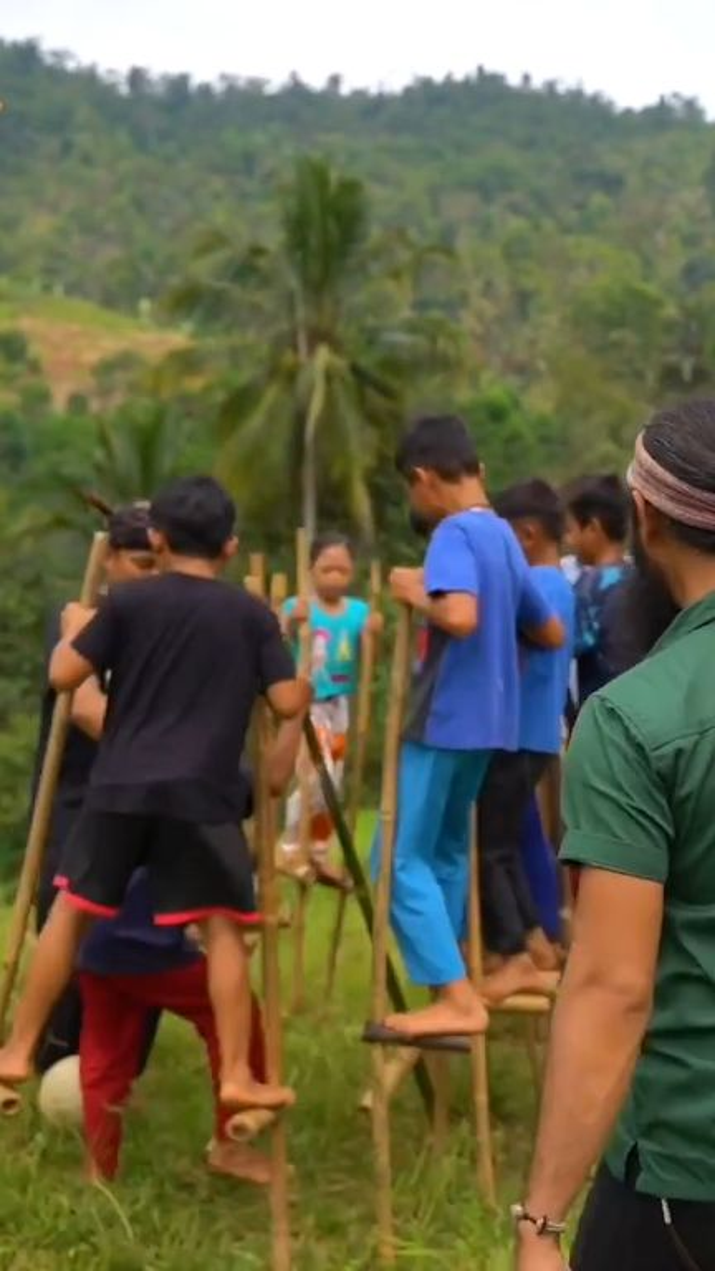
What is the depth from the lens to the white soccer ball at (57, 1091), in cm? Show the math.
Edge pixels: (67, 1056), (71, 1128)
Actual span across the view ~ 18.7 cm
Span in pixels = sqrt((71 - 67)**2 + (1128 - 1056)**2) = 72 px
Focal length ~ 1960 px
Depth = focal length * actual span / span in pixels = 1960 * 18.7 / 72 = 509.1 cm
